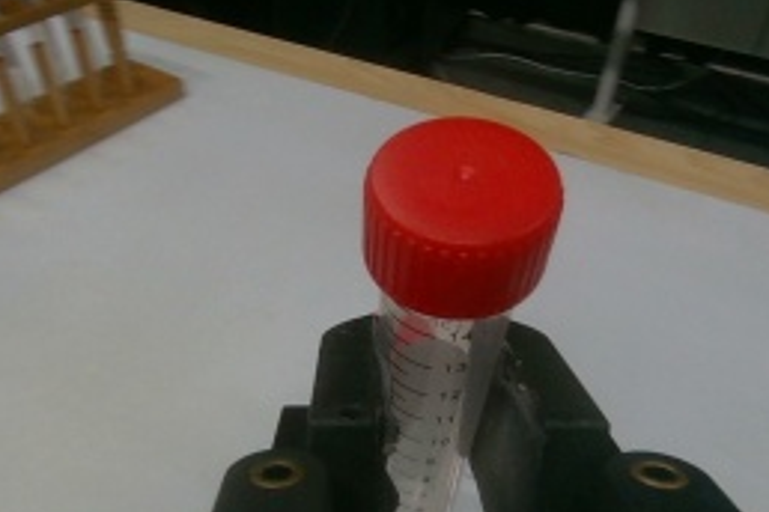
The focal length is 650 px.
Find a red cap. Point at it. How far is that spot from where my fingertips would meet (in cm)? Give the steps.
Where the fingertips would meet: at (416, 376), depth ≈ 11.2 cm
Red cap: at (466, 194), depth ≈ 6.4 cm
Forward = object depth − fingertip depth = 6.4 − 11.2 = -4.8 cm
Right of the fingertips ≈ 0.1 cm
Down from the fingertips ≈ -2.1 cm
Total distance = √(forward² + right² + down²) = √((-4.8)² + 0.1² + (-2.1)²) = 5.2 cm
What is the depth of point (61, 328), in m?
0.340
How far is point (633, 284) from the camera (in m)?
0.369
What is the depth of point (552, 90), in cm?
184.9
